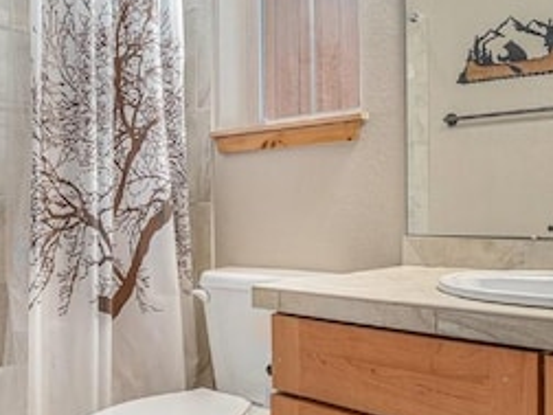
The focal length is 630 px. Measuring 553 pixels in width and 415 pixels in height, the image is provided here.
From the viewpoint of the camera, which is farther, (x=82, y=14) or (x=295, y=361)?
(x=82, y=14)

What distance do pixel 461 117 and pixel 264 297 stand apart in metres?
0.76

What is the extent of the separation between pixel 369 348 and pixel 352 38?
3.92 feet

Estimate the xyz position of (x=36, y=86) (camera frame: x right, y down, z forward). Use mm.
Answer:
(-642, -321, 1708)

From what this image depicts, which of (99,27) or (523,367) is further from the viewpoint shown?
(99,27)

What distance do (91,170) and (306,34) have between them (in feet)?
2.86

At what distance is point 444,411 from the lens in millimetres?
1015

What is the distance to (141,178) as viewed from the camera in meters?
1.93

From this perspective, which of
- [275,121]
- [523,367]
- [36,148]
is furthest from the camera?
[275,121]

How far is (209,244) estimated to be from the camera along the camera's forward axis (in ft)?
7.44

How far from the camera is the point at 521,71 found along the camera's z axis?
156 centimetres

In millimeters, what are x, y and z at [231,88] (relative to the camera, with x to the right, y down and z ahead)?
(-161, -421, 2280)

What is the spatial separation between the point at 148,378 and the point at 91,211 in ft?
1.83

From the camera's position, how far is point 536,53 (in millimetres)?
1538

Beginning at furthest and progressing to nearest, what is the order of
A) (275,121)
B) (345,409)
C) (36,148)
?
(275,121) > (36,148) > (345,409)

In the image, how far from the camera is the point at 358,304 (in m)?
1.12

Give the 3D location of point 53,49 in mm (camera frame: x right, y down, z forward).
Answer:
(-609, -430, 1751)

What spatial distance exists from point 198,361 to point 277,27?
1208 millimetres

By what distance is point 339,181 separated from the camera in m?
1.92

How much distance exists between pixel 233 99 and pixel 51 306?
0.97 m

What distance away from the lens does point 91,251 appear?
5.93 ft

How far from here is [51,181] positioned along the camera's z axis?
174 centimetres
